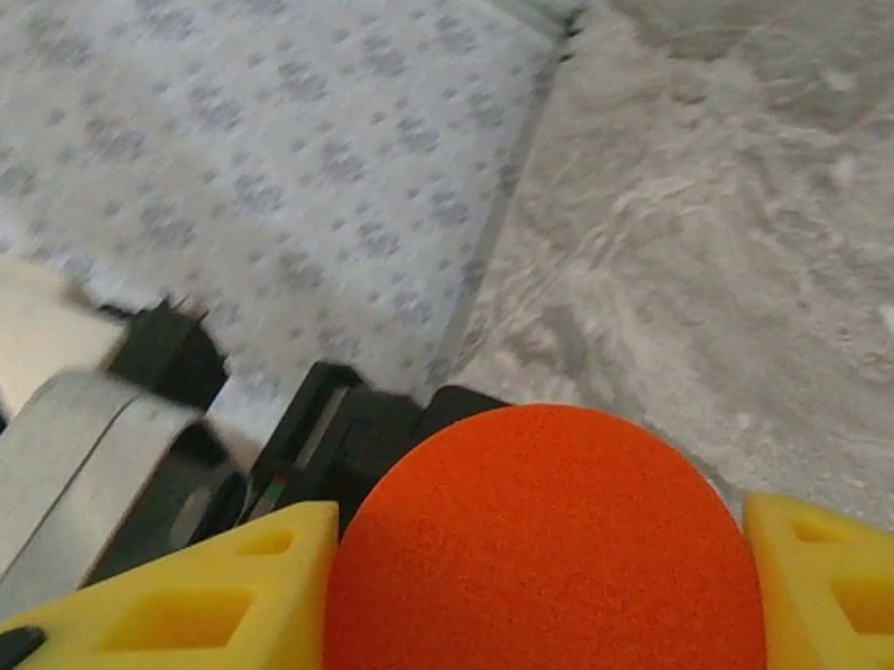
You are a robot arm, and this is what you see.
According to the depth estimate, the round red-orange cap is 8.0 centimeters from the camera.
